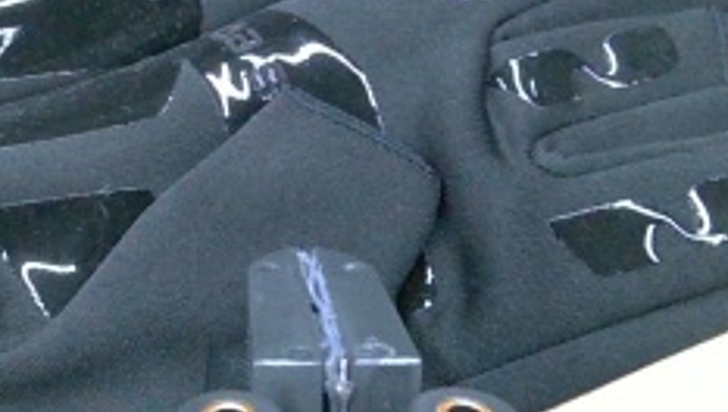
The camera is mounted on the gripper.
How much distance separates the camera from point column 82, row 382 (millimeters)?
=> I'd estimate 108 mm.
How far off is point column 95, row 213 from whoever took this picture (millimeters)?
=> Point column 95, row 213 sits about 124 mm away.
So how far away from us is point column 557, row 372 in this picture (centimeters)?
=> Somewhere near 12.5 cm.
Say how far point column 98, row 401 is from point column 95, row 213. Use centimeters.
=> They're about 3.6 cm apart.
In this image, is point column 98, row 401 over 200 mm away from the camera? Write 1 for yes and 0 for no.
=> 0
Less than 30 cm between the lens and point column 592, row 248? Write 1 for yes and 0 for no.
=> 1
